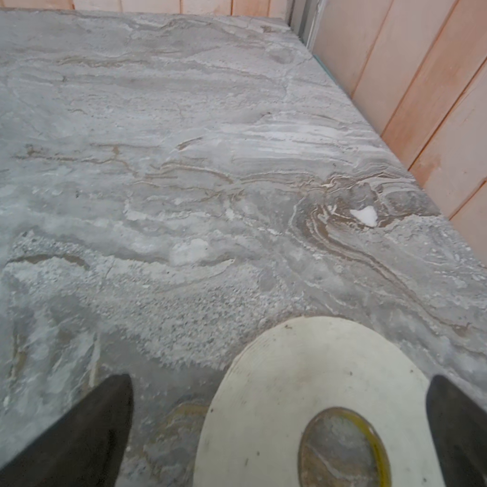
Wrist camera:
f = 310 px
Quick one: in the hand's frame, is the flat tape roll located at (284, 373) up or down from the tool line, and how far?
down by 1.8 inches
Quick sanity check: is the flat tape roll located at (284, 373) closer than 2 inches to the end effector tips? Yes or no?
no
